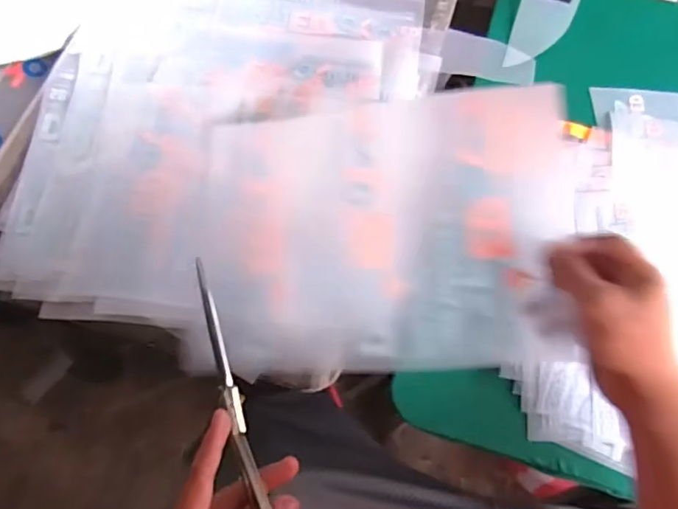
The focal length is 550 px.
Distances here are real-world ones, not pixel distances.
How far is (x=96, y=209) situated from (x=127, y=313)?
11.9 centimetres

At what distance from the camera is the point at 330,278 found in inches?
19.22

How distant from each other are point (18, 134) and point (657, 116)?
682 millimetres

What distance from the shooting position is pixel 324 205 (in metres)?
0.507

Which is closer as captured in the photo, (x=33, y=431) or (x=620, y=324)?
(x=620, y=324)

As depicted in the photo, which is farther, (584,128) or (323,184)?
(584,128)

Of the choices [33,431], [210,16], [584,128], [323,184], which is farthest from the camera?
[33,431]

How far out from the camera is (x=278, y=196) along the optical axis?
52.4 cm

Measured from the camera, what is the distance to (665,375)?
1.137 ft

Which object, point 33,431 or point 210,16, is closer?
point 210,16

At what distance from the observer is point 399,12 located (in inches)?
25.32

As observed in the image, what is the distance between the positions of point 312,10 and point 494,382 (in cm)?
46.1

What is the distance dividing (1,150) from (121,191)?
157mm

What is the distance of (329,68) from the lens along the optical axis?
1.974 feet

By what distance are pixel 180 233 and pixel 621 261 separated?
377mm

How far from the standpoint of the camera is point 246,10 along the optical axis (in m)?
0.635

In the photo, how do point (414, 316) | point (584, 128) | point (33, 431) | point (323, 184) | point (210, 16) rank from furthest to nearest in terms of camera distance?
1. point (33, 431)
2. point (210, 16)
3. point (584, 128)
4. point (323, 184)
5. point (414, 316)

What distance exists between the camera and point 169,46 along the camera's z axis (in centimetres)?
61.9

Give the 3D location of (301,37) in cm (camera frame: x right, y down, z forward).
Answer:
(-4.1, -24.3, 62.2)

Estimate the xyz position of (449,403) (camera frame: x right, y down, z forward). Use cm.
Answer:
(9.7, 13.0, 47.5)

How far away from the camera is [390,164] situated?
491 millimetres

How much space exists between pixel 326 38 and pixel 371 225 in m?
0.260

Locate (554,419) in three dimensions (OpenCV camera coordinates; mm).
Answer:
(184, 141, 459)
